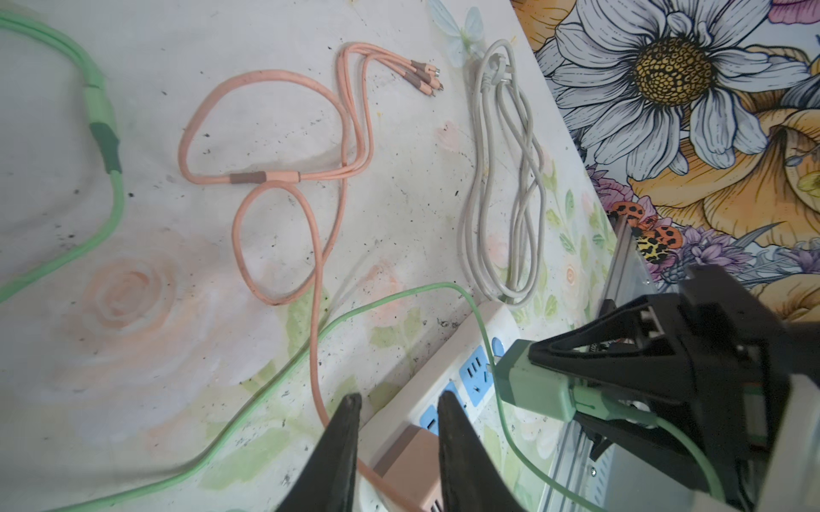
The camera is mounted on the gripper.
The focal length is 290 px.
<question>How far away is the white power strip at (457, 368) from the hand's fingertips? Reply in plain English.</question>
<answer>The separation between the fingertips and the white power strip at (457, 368) measures 146 millimetres.</answer>
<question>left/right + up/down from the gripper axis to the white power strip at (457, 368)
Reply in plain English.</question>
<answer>Aligning the claw with the white power strip at (457, 368) in the gripper frame takes 47 millimetres right and 95 millimetres down.</answer>
